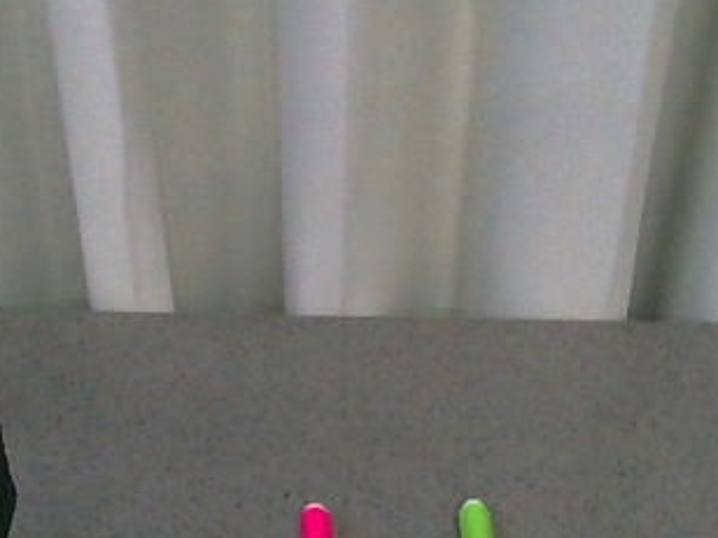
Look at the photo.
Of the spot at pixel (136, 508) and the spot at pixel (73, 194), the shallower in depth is the spot at pixel (136, 508).
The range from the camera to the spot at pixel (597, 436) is 0.554 metres.
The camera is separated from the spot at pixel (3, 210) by 0.652 metres.
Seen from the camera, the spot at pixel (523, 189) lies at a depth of 0.622 metres.
